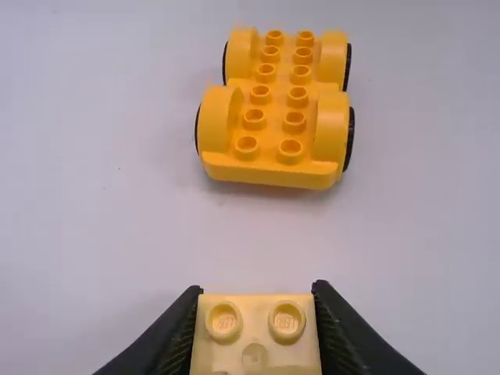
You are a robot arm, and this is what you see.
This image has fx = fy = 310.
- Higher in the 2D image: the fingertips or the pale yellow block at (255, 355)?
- the fingertips
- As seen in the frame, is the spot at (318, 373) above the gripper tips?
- no
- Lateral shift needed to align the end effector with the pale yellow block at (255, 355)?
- 0.001 metres to the left
